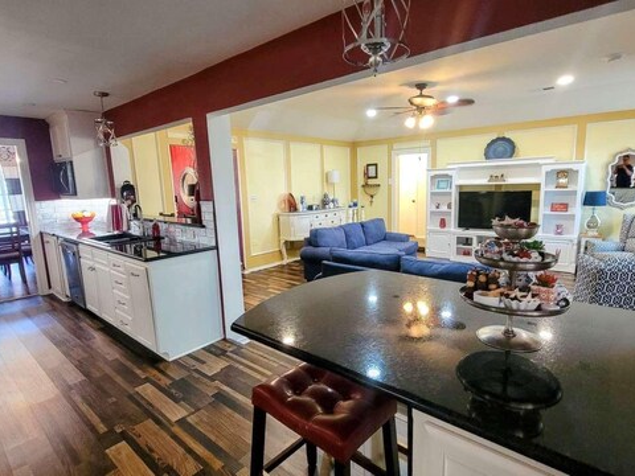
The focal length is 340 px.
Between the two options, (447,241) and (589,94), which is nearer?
(589,94)

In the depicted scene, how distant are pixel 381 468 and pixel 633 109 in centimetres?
614

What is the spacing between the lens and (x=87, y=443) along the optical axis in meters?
2.08

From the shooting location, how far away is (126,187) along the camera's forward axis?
4500 millimetres

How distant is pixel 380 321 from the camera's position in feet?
4.52

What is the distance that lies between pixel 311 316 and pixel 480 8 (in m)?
1.55

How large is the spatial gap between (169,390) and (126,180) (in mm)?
3188

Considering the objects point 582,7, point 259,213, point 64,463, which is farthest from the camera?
point 259,213

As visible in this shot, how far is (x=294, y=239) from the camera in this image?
6.45 meters

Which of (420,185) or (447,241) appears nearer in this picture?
(447,241)

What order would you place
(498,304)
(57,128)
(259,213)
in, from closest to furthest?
(498,304) < (57,128) < (259,213)

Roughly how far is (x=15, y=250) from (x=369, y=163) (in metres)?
6.51

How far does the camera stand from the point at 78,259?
392 centimetres

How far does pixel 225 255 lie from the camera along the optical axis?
323 cm

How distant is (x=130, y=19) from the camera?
201cm

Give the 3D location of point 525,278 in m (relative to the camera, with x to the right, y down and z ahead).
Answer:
(0.69, 0.13, 1.08)

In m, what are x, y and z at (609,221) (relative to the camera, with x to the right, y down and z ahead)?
(4.60, -0.26, 5.12)

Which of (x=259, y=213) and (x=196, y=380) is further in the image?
(x=259, y=213)

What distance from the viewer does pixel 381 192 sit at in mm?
7722

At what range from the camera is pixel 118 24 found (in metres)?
2.07

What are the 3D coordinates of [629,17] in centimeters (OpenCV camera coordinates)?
(227, -160, 236)

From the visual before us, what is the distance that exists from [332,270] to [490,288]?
242 centimetres

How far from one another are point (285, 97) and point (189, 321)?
2092mm
